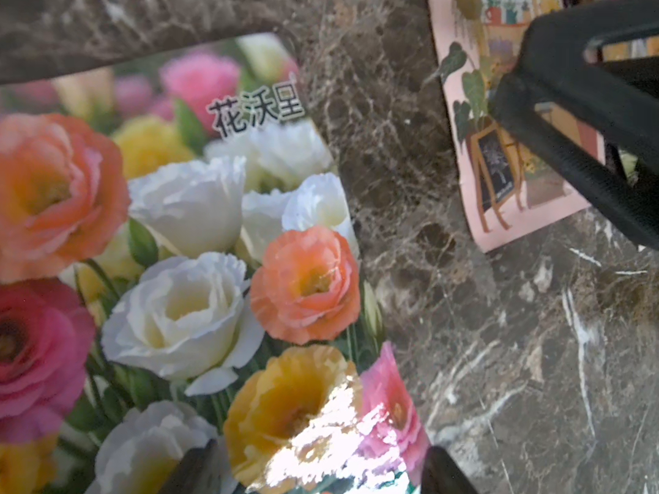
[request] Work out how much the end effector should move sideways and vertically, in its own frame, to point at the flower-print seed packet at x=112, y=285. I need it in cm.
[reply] 4.4 left, 3.9 up
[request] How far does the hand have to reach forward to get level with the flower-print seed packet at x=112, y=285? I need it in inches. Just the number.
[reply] 0.5
